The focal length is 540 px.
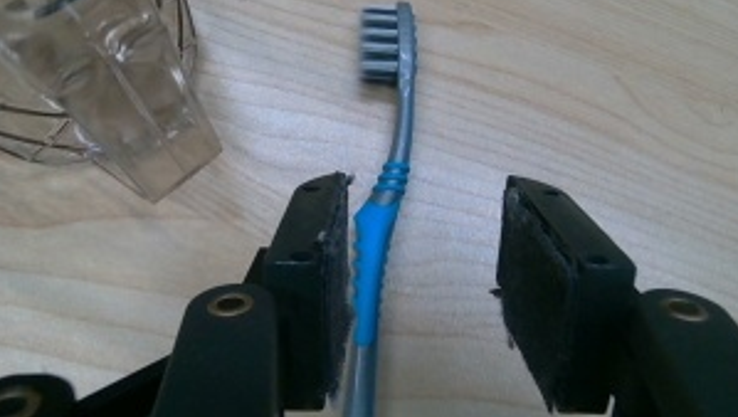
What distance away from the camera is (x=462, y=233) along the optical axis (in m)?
0.155

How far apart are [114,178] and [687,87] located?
0.182 meters

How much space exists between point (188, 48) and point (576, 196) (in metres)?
0.125

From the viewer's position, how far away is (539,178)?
0.161 m

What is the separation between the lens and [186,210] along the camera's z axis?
0.153 meters

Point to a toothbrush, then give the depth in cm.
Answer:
[383, 196], 14.6 cm

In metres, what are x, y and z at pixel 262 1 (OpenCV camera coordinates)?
(-0.035, -0.069, 0.177)

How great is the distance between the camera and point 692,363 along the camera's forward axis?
0.059m

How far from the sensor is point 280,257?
0.077 m

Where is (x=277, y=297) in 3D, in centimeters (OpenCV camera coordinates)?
(-1.3, 1.3, 7.6)

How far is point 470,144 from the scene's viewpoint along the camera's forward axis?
0.164 m

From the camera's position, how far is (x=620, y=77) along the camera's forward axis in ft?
0.571

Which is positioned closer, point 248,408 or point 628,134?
point 248,408

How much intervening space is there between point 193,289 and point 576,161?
0.118 m

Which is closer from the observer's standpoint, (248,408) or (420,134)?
(248,408)

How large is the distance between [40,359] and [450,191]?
0.388ft

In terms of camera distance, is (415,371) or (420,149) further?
(420,149)

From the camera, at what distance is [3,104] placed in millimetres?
117
